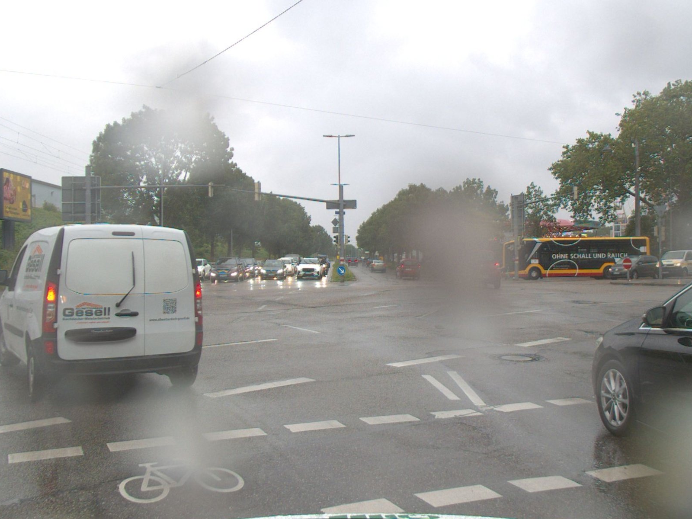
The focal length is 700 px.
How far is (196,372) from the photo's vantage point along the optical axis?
7252mm

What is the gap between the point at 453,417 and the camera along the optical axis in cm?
668

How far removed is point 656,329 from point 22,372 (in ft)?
18.6

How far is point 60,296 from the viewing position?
654 centimetres

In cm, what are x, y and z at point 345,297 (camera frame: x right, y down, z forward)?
(-1, 110, 2093)

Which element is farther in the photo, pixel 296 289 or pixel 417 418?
pixel 296 289

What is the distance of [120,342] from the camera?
682 centimetres

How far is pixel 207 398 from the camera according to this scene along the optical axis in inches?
287

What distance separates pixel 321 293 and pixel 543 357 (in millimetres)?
12778

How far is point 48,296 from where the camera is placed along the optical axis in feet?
21.8

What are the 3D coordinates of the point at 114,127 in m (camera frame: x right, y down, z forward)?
(-19.00, -10.32, 57.34)

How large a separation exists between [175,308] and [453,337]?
6687mm

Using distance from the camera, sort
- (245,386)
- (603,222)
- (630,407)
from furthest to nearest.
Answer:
1. (603,222)
2. (245,386)
3. (630,407)

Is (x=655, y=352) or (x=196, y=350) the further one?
(x=196, y=350)

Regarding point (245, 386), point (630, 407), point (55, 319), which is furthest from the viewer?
point (245, 386)

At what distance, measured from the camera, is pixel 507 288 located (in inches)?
1040

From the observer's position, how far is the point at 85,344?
666 cm

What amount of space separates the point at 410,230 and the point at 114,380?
6775cm

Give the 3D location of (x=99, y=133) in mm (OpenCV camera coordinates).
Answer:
(-19574, -9543, 55494)

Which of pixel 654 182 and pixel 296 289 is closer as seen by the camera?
pixel 296 289

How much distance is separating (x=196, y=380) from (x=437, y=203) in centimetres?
6384

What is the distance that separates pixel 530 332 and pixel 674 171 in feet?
199

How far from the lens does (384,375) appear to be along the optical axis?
8901 millimetres
